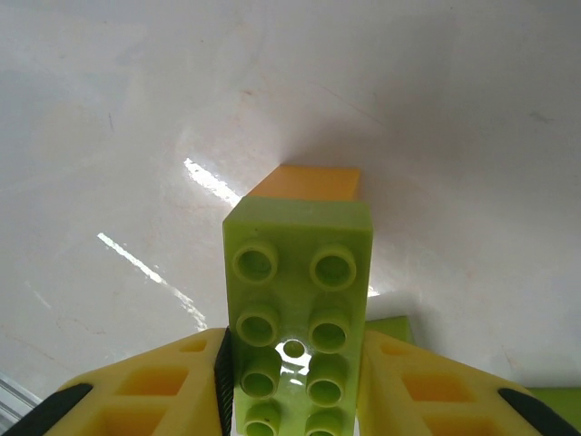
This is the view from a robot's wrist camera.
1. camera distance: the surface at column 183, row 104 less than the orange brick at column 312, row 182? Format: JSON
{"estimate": false}
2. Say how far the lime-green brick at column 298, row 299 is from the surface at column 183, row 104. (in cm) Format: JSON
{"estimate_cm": 9.9}
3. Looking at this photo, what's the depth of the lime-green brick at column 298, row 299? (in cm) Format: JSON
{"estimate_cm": 7.7}
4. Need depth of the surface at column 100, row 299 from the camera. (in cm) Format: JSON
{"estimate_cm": 20.1}
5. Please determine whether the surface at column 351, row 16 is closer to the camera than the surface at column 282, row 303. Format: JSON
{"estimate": false}
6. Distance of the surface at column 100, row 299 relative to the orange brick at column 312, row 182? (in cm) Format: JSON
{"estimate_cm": 15.3}
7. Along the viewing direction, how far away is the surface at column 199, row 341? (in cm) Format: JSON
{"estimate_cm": 8.2}
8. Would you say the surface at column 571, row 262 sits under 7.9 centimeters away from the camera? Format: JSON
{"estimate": false}
